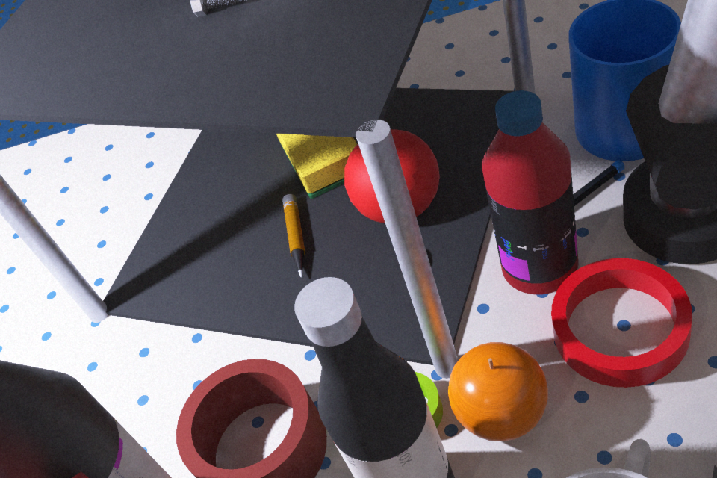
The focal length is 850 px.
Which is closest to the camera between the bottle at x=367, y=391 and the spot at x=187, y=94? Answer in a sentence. Between the bottle at x=367, y=391 and the spot at x=187, y=94, the one more in the foreground is the bottle at x=367, y=391.
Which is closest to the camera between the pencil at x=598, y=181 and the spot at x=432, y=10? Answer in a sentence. Between the pencil at x=598, y=181 and the spot at x=432, y=10, the one more in the foreground is the pencil at x=598, y=181.
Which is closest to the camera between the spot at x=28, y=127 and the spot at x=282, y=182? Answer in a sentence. Between the spot at x=28, y=127 and the spot at x=282, y=182, the one more in the foreground is the spot at x=282, y=182.
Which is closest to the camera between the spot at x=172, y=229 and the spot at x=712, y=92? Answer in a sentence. Between the spot at x=172, y=229 and the spot at x=712, y=92, the one more in the foreground is the spot at x=712, y=92.
